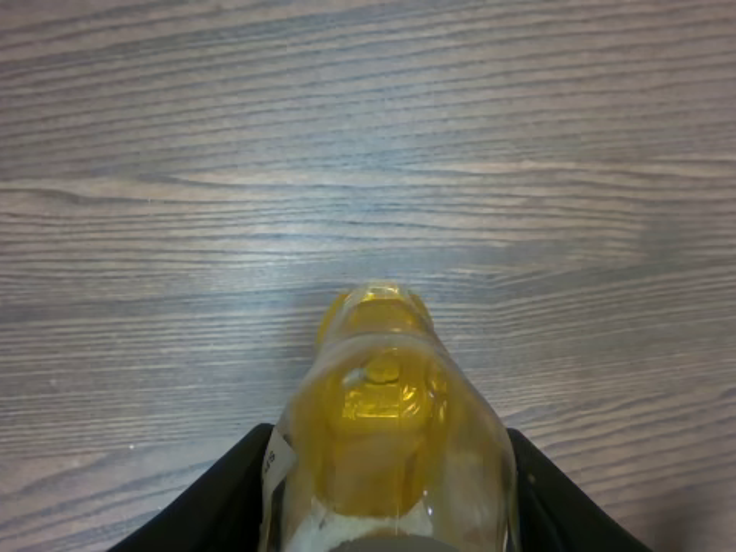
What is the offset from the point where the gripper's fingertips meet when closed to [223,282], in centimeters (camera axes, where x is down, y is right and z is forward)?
(-3.0, -9.1, 21.2)

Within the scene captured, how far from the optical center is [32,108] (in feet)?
0.969

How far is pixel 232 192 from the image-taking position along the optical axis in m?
0.307

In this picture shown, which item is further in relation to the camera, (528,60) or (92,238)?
(528,60)

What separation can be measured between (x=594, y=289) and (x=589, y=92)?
0.434 feet

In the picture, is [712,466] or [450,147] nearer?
[450,147]

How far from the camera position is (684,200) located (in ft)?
1.104

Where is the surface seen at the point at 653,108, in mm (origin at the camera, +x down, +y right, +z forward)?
(-116, 197, 333)

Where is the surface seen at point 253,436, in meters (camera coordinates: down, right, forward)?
(0.028, -0.020, 0.089)

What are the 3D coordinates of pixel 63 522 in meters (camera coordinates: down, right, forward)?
(0.146, -0.181, 0.300)

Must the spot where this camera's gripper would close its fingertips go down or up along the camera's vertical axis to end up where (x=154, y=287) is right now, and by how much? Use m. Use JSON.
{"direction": "up", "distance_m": 0.027}

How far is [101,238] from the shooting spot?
0.984ft

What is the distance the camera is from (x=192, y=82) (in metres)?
0.304

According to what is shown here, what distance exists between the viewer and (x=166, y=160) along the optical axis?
0.303 meters

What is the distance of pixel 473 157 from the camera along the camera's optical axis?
32.1 centimetres

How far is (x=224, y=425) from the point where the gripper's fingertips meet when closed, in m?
0.239

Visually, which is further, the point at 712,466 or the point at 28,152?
the point at 712,466

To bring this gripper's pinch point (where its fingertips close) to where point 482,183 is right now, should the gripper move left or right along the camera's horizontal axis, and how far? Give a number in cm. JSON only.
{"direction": "right", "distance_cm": 7.2}

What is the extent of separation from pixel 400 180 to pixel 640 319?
19.0 cm

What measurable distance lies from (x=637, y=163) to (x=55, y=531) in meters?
0.436

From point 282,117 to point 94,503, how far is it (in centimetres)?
25.9

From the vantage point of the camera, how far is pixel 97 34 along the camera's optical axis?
0.978ft

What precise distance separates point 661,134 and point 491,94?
124mm

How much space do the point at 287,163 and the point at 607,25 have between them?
235mm

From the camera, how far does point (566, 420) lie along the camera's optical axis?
1.084 ft
